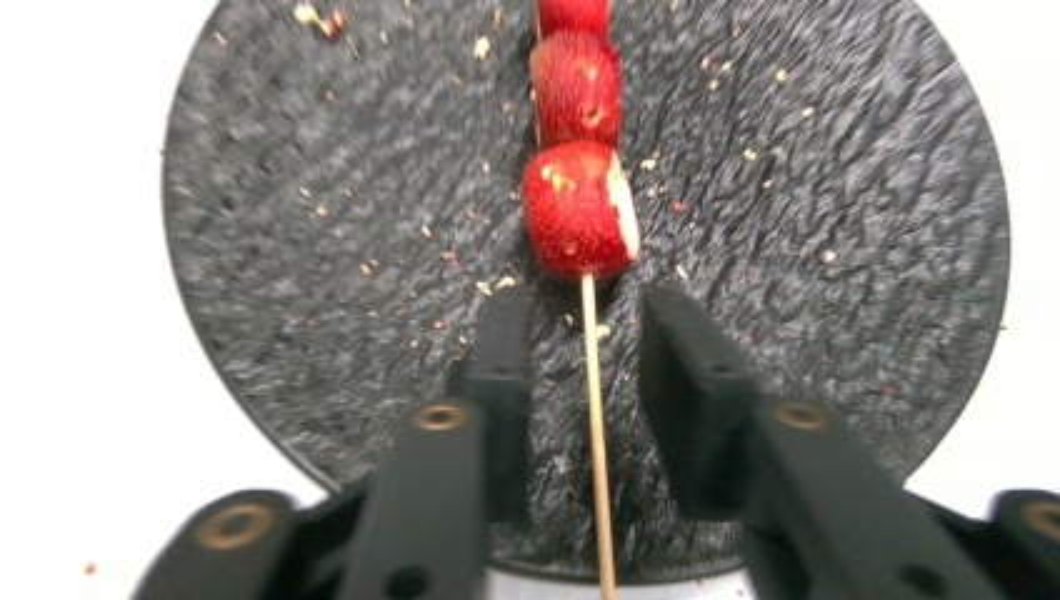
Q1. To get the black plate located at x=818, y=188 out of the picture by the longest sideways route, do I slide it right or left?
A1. Left.

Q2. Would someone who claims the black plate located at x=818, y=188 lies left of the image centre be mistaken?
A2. Yes.

